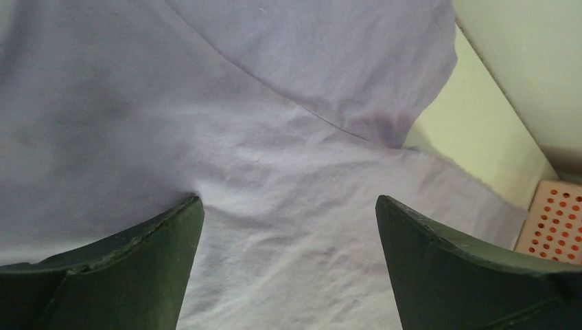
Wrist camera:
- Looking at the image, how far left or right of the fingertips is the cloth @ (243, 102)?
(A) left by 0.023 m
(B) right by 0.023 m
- A
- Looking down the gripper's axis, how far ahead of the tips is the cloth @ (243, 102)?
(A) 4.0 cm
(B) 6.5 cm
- A
